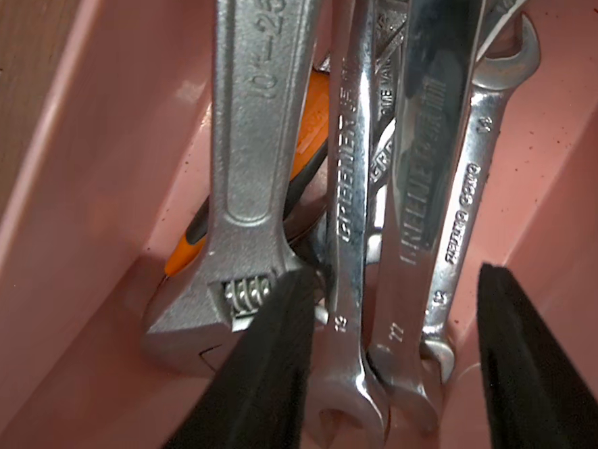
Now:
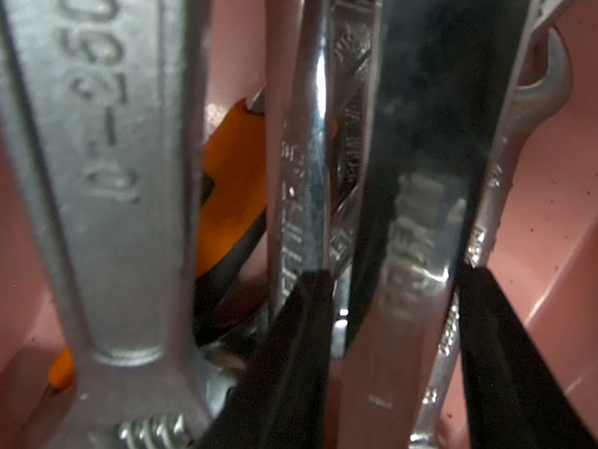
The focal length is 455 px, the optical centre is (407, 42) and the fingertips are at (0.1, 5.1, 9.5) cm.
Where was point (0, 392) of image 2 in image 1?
[122, 289]
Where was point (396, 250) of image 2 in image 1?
[417, 130]
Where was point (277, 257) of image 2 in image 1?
[334, 173]
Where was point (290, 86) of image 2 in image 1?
[346, 50]
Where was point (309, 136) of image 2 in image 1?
[359, 83]
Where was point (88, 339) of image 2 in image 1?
[224, 202]
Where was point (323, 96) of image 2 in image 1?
[368, 56]
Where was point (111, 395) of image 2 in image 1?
[229, 253]
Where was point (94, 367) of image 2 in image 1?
[223, 226]
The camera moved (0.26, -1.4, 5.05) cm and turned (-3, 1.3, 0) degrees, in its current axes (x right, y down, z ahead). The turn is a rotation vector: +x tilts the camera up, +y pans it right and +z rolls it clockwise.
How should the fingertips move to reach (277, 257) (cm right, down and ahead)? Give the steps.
In image 1: (334, 173)
Lens distortion: small
With the camera's turn undone = (334, 173) rotated by (3, -1.3, 0) degrees = (324, 148)
Shift in y = 148 − 257 = -109 px
Pixels from centre = 148 − 42 = 106 px
Depth = (focal length × move down − pixels from centre × move ahead) ÷ shift = (455 × (-1.4) − 106 × 5.05) ÷ (-109) = (-637 − 535.3) ÷ (-109) = -1172.3 ÷ (-109) = 10.8 cm
Right of the camera ≈ -3.1 cm
Down from the camera ≈ 4.7 cm
From the fingertips = (right, down, depth) − fingertips = (-3.1, 4.7, 10.8) − (0.1, 5.1, 9.5) = (-3.2, -0.4, 1.3) cm
Would the fingertips close on that exact spot? maybe
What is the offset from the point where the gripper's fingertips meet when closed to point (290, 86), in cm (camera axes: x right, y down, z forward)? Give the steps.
In image 1: (346, 50)
Lens distortion: small
With the camera's turn undone = (346, 50) rotated by (3, -1.3, 0) degrees = (335, 26)
Shift in y = 26 − 86 = -60 px
Pixels from centre = 26 − 42 = -16 px
Depth = (focal length × move down − pixels from centre × move ahead) ÷ shift = (455 × (-1.4) − (-16) × 5.05) ÷ (-60) = (-637 − (-80.8)) ÷ (-60) = -556.2 ÷ (-60) = 9.3 cm
Right of the camera = (x − centre x) × depth ÷ focal length = (290 − 407) × 9.3 ÷ 455 = -2.4 cm
Down from the camera = (y − centre y) × depth ÷ focal length = (86 − 42) × 9.3 ÷ 455 = 0.9 cm
From the fingertips = (right, down, depth) − fingertips = (-2.4, 0.9, 9.3) − (0.1, 5.1, 9.5) = (-2.5, -4.2, -0.2) cm
Would the fingertips close on that exact spot? no
